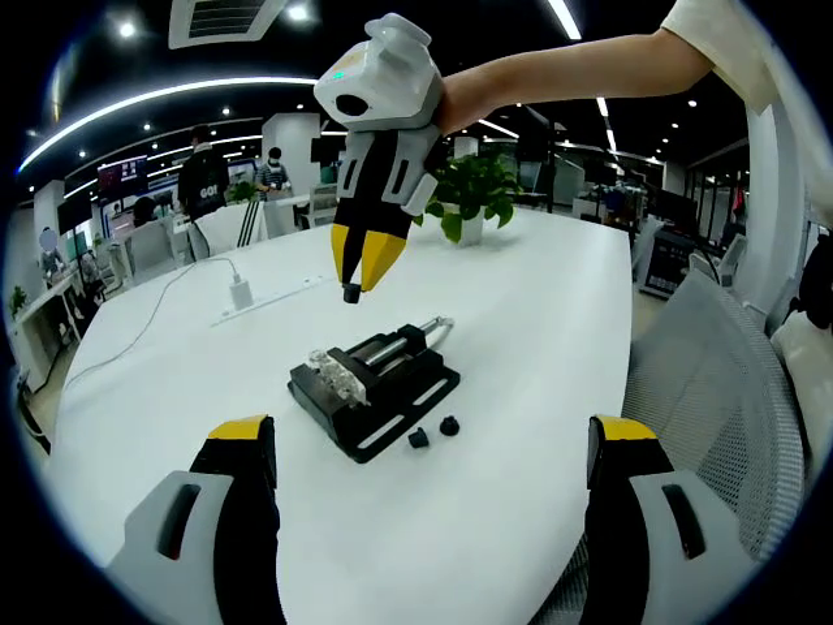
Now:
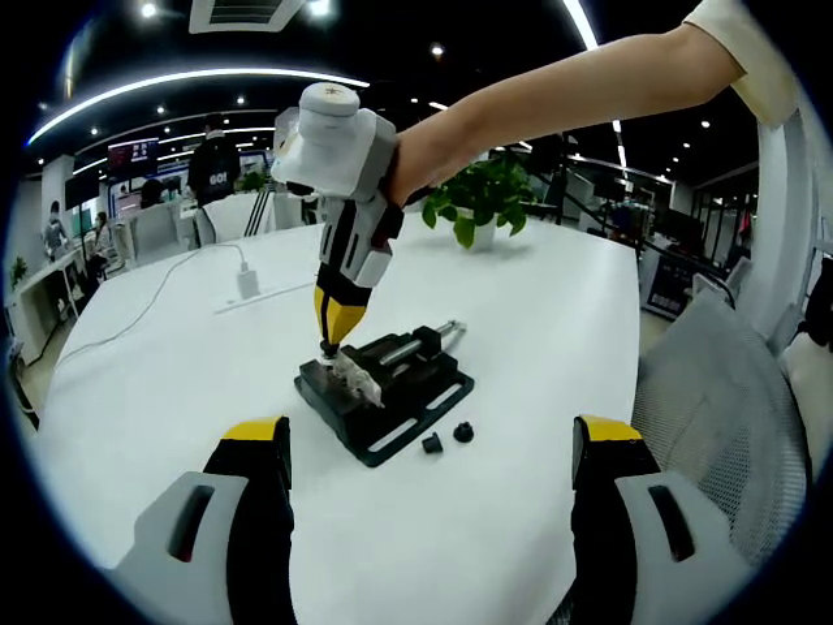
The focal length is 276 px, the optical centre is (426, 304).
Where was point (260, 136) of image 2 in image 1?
[248, 144]
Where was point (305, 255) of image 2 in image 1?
[296, 261]
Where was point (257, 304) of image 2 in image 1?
[250, 313]
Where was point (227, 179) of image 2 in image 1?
[217, 191]
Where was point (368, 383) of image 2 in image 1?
[353, 383]
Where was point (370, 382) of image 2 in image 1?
[355, 382]
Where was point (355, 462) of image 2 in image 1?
[345, 459]
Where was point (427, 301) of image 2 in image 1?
[414, 300]
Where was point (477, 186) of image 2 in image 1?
[461, 181]
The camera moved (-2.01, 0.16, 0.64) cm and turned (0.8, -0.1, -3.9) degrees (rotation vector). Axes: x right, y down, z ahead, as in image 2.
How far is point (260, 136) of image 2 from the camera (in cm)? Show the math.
Same point in image 1: (248, 144)
Lens distortion: too large to triangulate
Depth ~ 431.5 cm
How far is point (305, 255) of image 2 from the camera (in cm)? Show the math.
Same point in image 1: (296, 261)
Lens distortion: too large to triangulate
Depth ~ 69.5 cm
